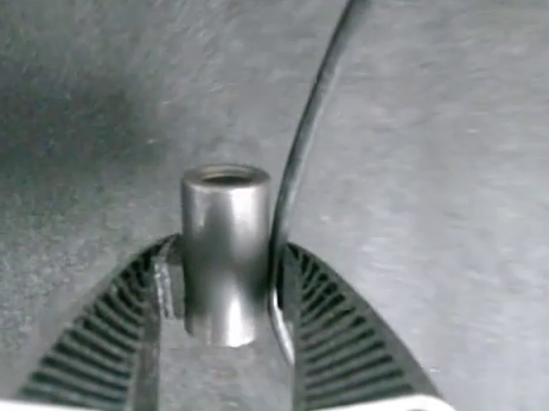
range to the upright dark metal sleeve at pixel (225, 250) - 0.116 m
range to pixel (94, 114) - 0.178 m
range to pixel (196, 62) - 0.178 m
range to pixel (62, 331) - 0.094 m
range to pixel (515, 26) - 0.183 m
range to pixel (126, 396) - 0.084 m
